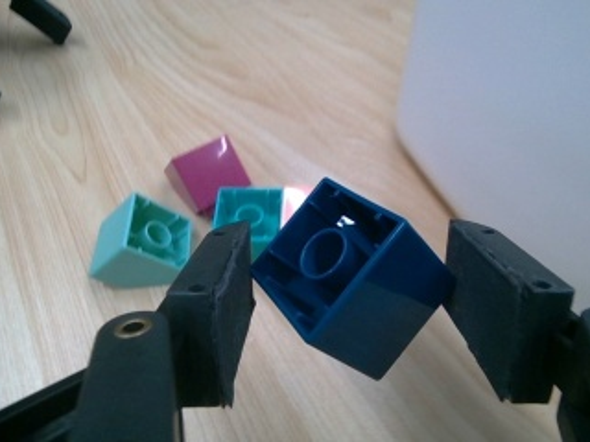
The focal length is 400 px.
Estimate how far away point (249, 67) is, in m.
0.307
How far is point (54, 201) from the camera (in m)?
0.214
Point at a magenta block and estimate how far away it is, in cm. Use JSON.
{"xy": [205, 170], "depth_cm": 20.0}
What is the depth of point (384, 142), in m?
0.256
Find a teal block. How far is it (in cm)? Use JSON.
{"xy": [142, 244], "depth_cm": 17.4}
